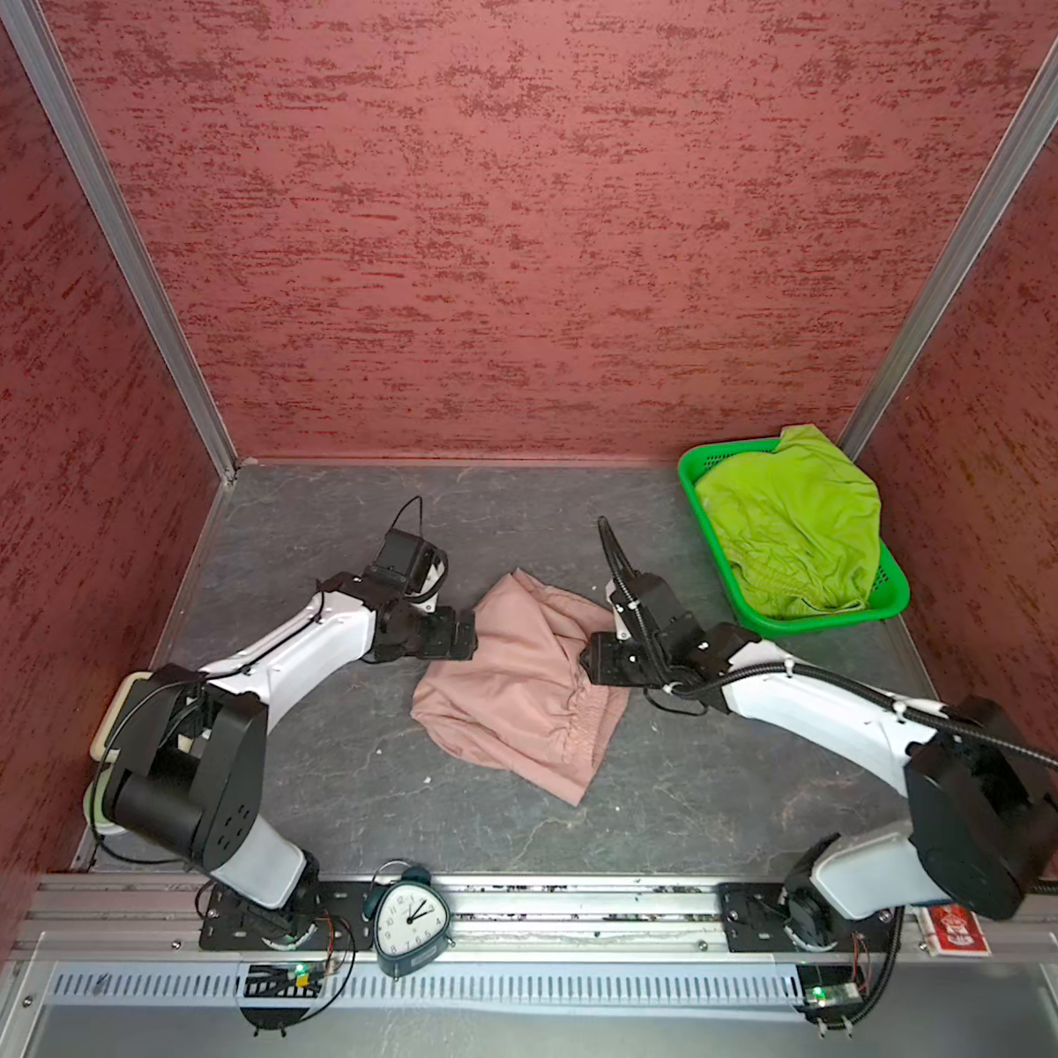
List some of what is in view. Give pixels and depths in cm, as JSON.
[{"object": "teal alarm clock", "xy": [410, 918], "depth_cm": 71.7}, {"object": "lime green shorts", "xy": [796, 525], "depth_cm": 108.9}, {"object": "aluminium base rail", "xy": [119, 917], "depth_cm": 76.8}]
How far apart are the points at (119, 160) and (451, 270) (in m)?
0.46
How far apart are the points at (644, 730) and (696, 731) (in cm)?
7.6
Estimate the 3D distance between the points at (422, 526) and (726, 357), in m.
0.60
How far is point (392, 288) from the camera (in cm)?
97.3
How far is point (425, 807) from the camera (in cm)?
83.8
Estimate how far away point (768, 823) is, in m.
0.83
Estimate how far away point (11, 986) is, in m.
0.72
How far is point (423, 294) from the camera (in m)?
0.98
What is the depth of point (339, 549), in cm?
110.8
